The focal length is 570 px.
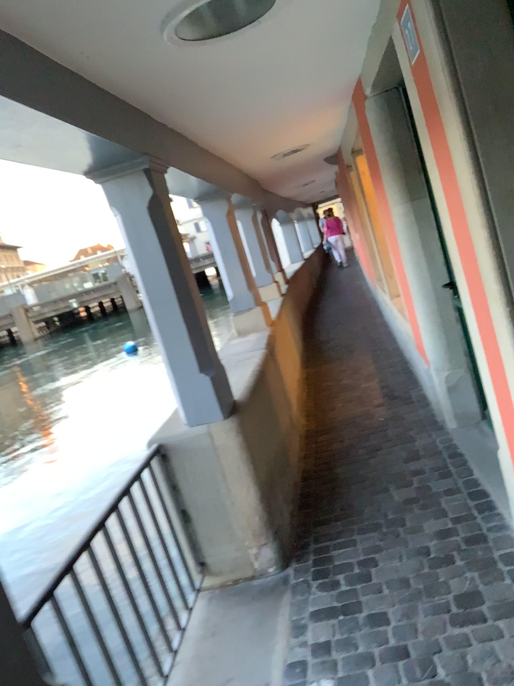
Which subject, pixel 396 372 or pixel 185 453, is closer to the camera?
pixel 185 453

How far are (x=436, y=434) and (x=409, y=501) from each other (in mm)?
732

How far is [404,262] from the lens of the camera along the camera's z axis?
11.2ft

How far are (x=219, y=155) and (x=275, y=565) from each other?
2765mm

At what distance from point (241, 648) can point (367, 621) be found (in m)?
0.50

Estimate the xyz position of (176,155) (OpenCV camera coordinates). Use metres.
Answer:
(-0.41, -0.93, 2.93)

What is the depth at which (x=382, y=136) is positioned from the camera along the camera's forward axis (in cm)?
313

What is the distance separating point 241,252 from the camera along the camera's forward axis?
15.0ft

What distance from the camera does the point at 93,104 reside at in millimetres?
1750

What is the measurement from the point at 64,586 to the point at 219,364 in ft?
4.04

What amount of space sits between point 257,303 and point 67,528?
3.05 m

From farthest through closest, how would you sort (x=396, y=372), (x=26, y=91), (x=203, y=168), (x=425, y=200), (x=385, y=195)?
(x=396, y=372) > (x=203, y=168) > (x=385, y=195) > (x=425, y=200) > (x=26, y=91)

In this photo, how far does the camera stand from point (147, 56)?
172 centimetres

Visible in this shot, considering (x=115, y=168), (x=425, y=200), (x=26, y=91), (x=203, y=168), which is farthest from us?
(x=203, y=168)

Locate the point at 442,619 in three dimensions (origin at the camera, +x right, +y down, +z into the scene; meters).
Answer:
(0.65, 0.99, 1.98)

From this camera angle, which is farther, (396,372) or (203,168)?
(396,372)

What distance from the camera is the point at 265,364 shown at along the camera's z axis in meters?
3.53

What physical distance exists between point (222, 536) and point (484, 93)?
206 centimetres

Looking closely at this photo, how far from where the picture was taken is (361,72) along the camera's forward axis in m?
2.81

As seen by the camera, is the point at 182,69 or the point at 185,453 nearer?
the point at 182,69

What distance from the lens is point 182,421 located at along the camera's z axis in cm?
255

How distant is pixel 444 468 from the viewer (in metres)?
2.97

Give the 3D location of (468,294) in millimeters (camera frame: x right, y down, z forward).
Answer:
(700, -134, 1873)
